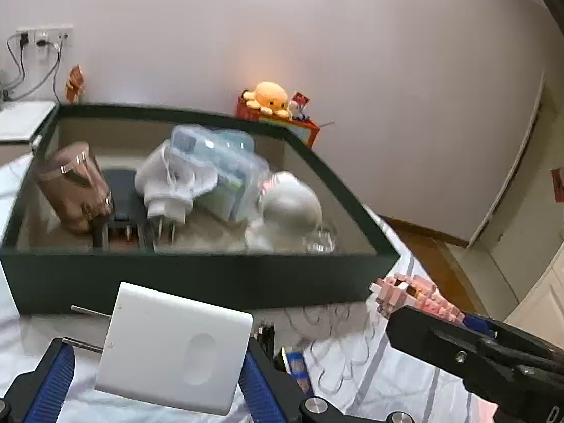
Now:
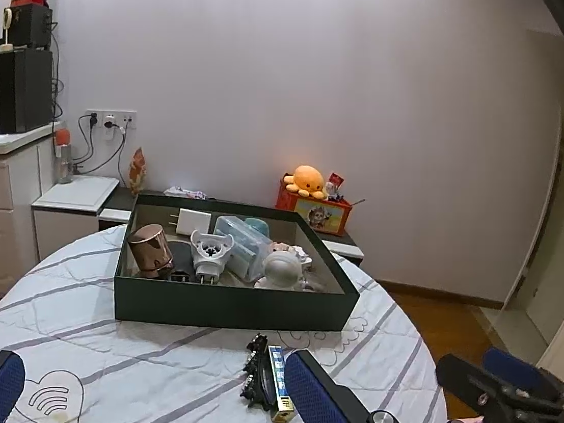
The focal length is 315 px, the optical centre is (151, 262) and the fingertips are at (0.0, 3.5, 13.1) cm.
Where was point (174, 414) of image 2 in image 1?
out of view
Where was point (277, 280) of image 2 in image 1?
[283, 228]
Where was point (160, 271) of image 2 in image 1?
[92, 221]
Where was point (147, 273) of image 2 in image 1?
[73, 225]
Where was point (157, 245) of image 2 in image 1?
[81, 180]
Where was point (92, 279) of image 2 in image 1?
out of view
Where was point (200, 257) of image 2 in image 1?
[156, 190]
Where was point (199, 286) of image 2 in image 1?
[151, 255]
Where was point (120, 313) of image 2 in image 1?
[24, 307]
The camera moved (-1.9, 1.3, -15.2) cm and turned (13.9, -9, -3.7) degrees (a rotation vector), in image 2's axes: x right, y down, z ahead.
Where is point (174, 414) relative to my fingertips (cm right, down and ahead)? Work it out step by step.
In image 1: out of view, so can't triangulate
Depth ≈ 23.8 cm
Right of the camera ≈ 1.9 cm
Down from the camera ≈ 12.6 cm
Offset = (right, down, depth) - fingertips = (1.9, 12.6, 23.8) - (0.0, 3.5, 13.1) = (1.9, 9.1, 10.7) cm
Between the fingers? no
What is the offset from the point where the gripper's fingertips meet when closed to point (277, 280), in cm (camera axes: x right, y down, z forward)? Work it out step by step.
In image 1: (283, 228)
Lens distortion: small
Corrected for the turn = (283, 228) rotated by (-13.9, 9, 3.7) degrees = (347, 316)
Parallax in x = 347 - 277 = 70 px
Pixels from centre = 347 - 151 = 196 px
Depth = (focal length · move right - pixels from centre · move ahead) / parallax = (315 · (-1.9) - 196 · (-15.2)) / 70 = (-598.5 - (-2979.2)) / 70 = 2380.7 / 70 = 34.0 cm
Right of the camera ≈ 14.5 cm
Down from the camera ≈ 2.1 cm
Offset = (right, down, depth) - fingertips = (14.5, 2.1, 34.0) - (0.0, 3.5, 13.1) = (14.5, -1.4, 20.9) cm
Between the fingers? no
